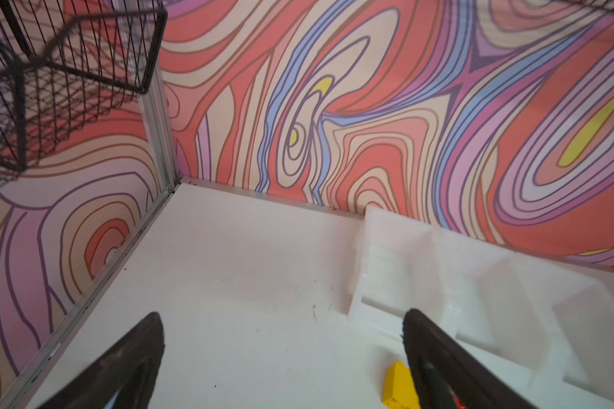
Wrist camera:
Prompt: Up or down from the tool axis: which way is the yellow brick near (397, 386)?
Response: down

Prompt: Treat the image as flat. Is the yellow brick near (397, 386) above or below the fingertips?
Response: below

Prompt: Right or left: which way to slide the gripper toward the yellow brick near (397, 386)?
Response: right

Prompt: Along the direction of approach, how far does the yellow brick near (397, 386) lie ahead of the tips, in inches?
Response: 3.7 inches

